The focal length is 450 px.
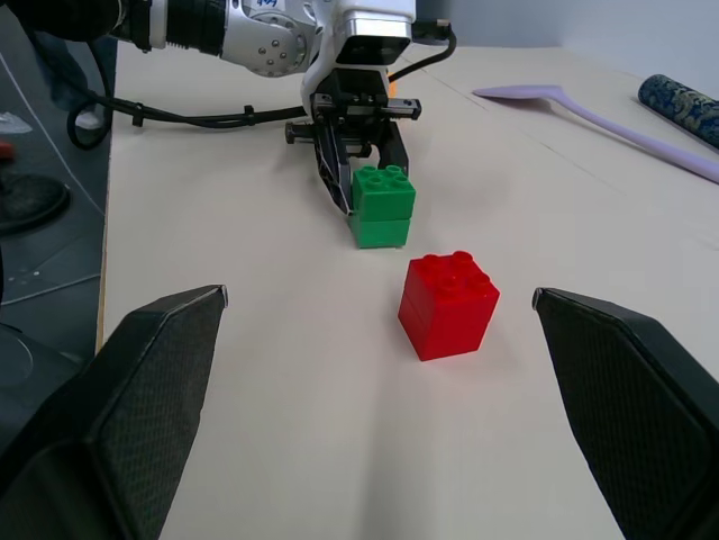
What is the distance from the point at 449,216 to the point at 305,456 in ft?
0.655

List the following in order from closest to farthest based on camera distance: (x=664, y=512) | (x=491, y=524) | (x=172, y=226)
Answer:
(x=664, y=512)
(x=491, y=524)
(x=172, y=226)

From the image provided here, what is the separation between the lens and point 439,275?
0.198 m

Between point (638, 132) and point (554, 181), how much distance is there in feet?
0.741

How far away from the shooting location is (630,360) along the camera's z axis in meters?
0.068

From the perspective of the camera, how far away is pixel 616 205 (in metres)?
0.350

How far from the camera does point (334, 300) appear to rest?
0.231 m

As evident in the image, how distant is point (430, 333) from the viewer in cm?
19.5

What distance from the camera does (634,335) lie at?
0.069 meters

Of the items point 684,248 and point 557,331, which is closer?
point 557,331

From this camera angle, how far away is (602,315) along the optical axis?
7.6 cm

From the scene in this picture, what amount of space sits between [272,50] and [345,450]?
0.293 meters

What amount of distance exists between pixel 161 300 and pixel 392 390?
0.130 m

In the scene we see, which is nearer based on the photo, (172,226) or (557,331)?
(557,331)

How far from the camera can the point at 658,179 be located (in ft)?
1.318

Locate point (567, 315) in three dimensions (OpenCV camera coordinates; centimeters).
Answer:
(4.2, 0.9, 8.7)

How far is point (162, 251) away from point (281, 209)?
0.081m

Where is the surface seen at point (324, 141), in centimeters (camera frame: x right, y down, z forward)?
(-1.9, -8.3, 29.1)

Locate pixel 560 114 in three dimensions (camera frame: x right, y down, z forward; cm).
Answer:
(24.2, -18.1, 51.9)

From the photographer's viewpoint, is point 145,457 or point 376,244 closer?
point 145,457

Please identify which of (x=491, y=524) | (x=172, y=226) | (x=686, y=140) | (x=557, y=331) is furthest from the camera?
(x=686, y=140)

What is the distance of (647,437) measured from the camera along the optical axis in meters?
0.064
